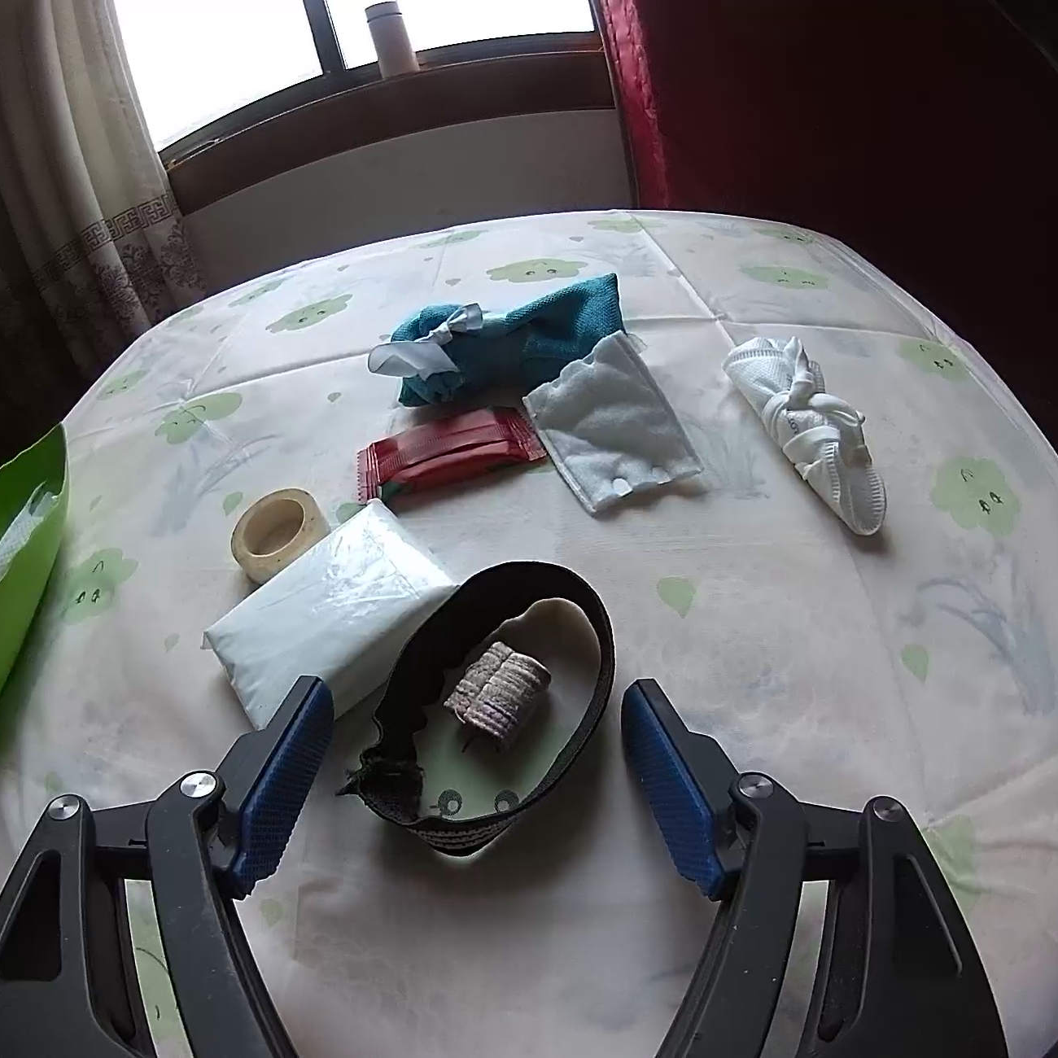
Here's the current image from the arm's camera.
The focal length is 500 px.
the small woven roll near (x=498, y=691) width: 2 centimetres
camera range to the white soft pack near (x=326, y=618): 13 centimetres
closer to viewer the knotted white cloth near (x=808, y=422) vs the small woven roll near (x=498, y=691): The small woven roll
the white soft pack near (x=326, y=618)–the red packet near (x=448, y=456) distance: 8 centimetres
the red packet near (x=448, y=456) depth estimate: 18 centimetres
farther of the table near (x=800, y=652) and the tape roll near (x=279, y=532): The tape roll
